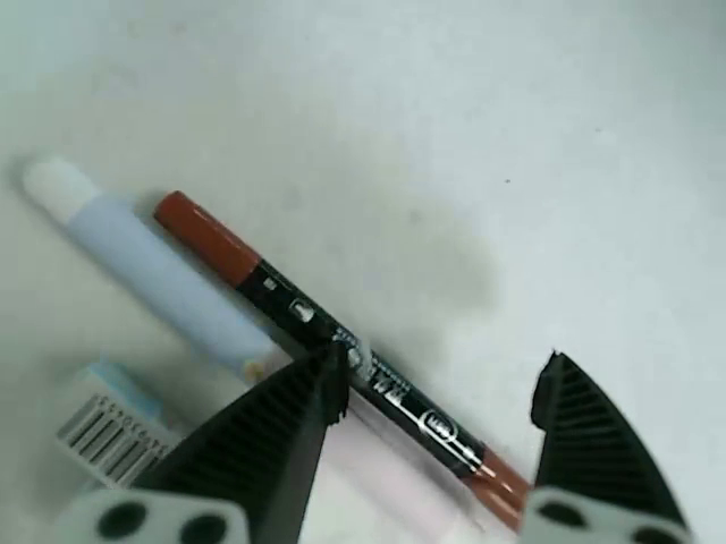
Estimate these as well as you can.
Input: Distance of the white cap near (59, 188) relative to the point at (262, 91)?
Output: 0.058 m
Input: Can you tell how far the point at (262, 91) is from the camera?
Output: 0.144 m
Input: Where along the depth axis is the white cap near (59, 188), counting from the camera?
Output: 0.125 m
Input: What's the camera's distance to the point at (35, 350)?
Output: 0.123 m
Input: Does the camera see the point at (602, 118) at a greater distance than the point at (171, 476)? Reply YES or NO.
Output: YES
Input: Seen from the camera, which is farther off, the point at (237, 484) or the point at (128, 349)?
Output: the point at (128, 349)
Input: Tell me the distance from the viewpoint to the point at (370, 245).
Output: 0.153 m
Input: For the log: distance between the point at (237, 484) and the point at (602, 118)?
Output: 0.172 m
